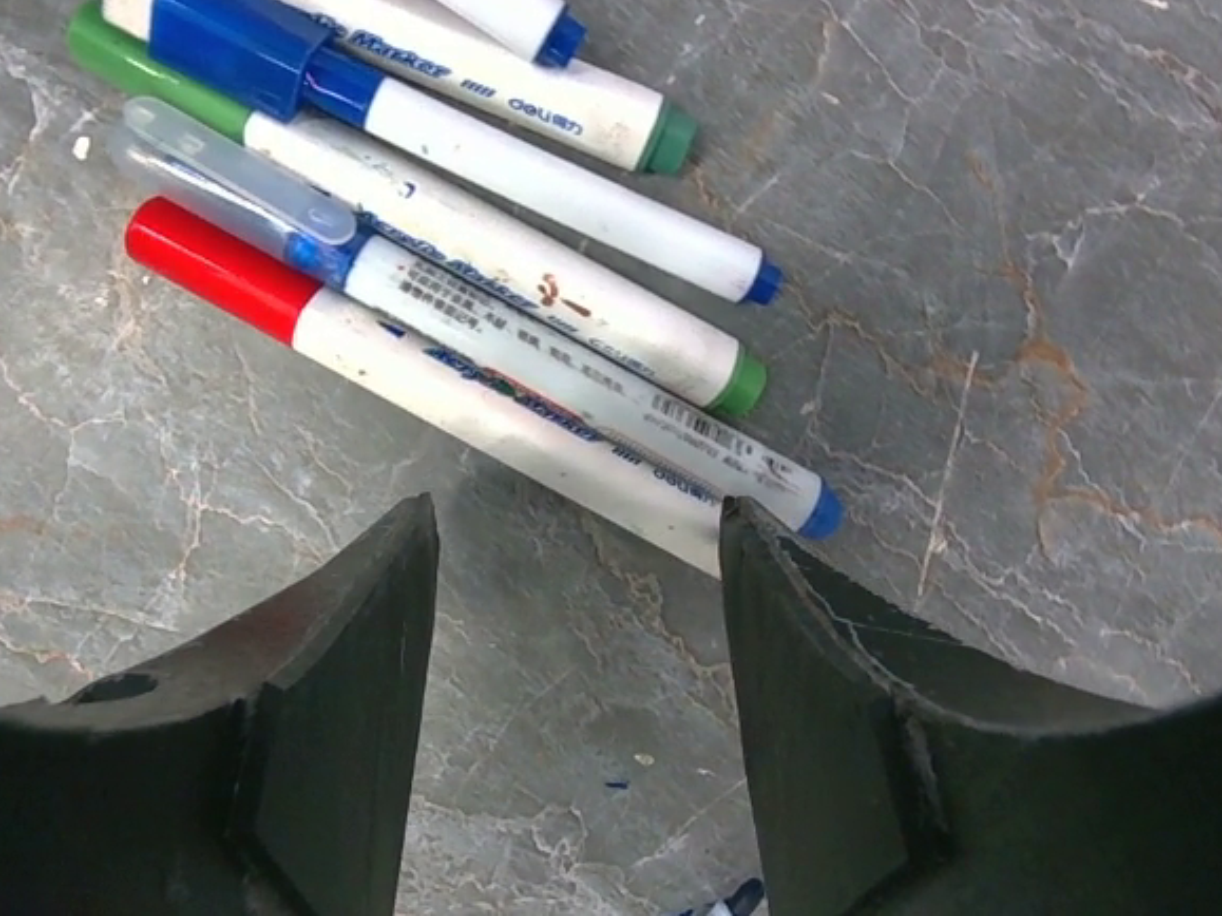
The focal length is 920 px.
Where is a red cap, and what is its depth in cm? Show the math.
Position in the image: (180, 245)
Edge pixels: (131, 219), (301, 313)
Span in the image = sqrt((301 - 131)**2 + (313 - 219)**2) = 194 px
True span ~ 3.0 cm
Depth = focal length * true span / span in the image = 920 * 3.0 / 194 = 14.2 cm
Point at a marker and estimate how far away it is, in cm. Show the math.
Position in the image: (385, 357)
Edge pixels: (415, 414), (448, 351)
Span in the image = sqrt((448 - 415)**2 + (414 - 351)**2) = 71 px
True span ~ 1.2 cm
Depth = focal length * true span / span in the image = 920 * 1.2 / 71 = 15.5 cm
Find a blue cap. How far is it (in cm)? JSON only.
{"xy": [826, 526], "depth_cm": 16.0}
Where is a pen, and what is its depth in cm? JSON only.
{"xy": [209, 24], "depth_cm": 13.2}
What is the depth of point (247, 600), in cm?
16.5
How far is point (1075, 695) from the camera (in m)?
0.074
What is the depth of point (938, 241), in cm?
16.0
